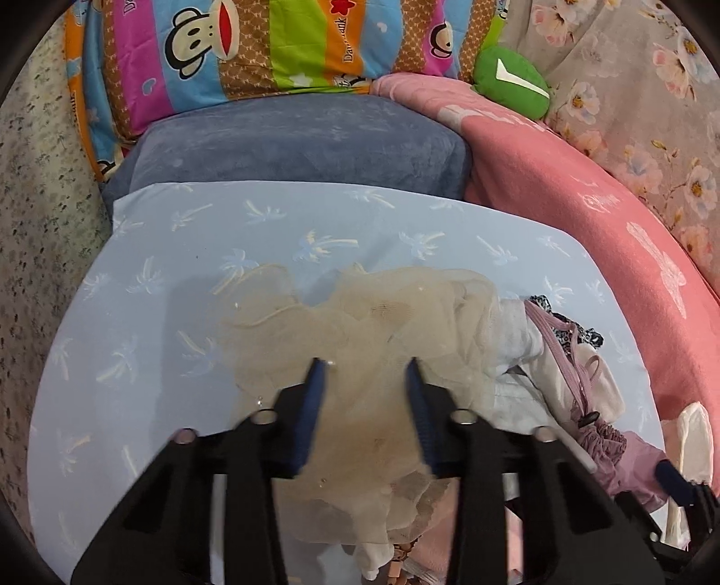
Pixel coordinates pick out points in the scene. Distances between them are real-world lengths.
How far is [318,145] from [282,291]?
12.76 inches

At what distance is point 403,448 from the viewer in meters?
0.111

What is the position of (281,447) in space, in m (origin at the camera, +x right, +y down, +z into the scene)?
(-0.024, 0.043, 0.067)

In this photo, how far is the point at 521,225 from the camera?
32.3cm

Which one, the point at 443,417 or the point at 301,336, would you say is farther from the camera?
the point at 301,336

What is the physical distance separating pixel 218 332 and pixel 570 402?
24.9 centimetres

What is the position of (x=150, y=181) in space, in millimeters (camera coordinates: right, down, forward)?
(-321, -169, 293)

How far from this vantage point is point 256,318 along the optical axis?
18.3 centimetres

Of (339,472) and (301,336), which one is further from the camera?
(301,336)

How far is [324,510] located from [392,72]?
101.9cm

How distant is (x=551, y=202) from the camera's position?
16.29 inches

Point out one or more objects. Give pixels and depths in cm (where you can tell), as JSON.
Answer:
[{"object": "blue-grey cushion", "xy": [293, 144], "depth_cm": 39.1}, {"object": "light blue palm-print sheet", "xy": [158, 293], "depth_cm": 18.6}, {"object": "striped monkey-print pillow", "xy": [225, 45]}, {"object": "beige mesh cloth", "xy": [360, 315]}, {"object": "green plush", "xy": [513, 81], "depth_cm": 71.6}]

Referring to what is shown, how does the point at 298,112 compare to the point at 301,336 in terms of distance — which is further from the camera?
the point at 298,112

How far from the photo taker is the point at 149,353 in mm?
154

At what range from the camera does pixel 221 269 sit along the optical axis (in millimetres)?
210

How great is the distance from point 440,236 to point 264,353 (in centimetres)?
20.0

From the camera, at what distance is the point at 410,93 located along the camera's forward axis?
633 mm

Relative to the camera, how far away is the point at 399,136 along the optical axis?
493 mm
